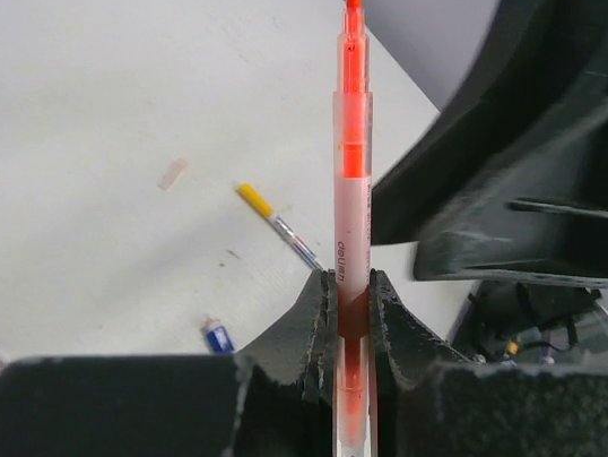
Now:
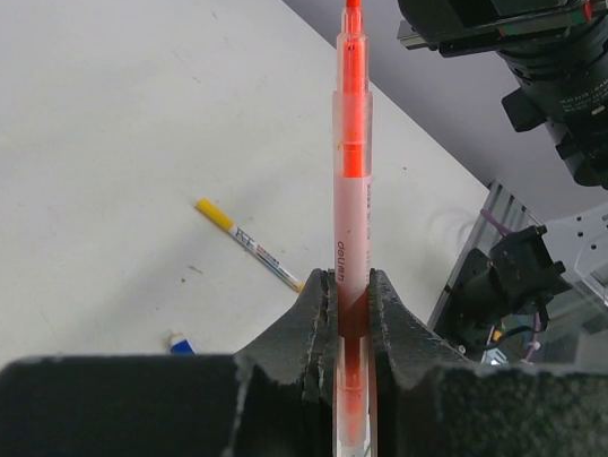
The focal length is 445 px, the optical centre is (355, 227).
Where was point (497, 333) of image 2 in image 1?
[513, 345]
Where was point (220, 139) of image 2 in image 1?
[264, 123]
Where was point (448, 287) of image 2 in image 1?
[471, 296]
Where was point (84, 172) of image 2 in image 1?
[131, 144]
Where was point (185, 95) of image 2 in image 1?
[232, 73]
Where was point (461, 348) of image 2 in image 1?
[480, 357]
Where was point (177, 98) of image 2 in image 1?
[224, 76]
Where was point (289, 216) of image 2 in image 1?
[326, 209]
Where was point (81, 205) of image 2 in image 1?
[127, 178]
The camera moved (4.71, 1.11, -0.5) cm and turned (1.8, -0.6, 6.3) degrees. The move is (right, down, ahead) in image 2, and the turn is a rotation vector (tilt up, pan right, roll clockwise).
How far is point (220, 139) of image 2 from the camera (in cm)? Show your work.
In image 1: (264, 123)
Lens distortion: small
With the camera's turn undone = (264, 123) rotated by (-1.8, 0.6, -6.3) degrees = (259, 148)
Parallax in x = 259 − 220 = 39 px
Pixels from centre = 259 − 355 = -96 px
Depth = (focal length × move right − pixels from centre × move ahead) ÷ parallax = (445 × 4.71 − (-96) × (-0.5)) ÷ 39 = (2095.95 − 48) ÷ 39 = 2047.95 ÷ 39 = 52.5 cm
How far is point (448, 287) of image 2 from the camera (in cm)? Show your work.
In image 1: (471, 296)
Lens distortion: small
With the camera's turn undone = (471, 296) rotated by (-1.8, 0.6, -6.3) degrees = (484, 297)
Parallax in x = 484 − 448 = 36 px
Pixels from centre = 484 − 355 = 129 px
Depth = (focal length × move right − pixels from centre × move ahead) ÷ parallax = (445 × 4.71 − 129 × (-0.5)) ÷ 36 = (2095.95 − (-64.5)) ÷ 36 = 2160.45 ÷ 36 = 60.0 cm
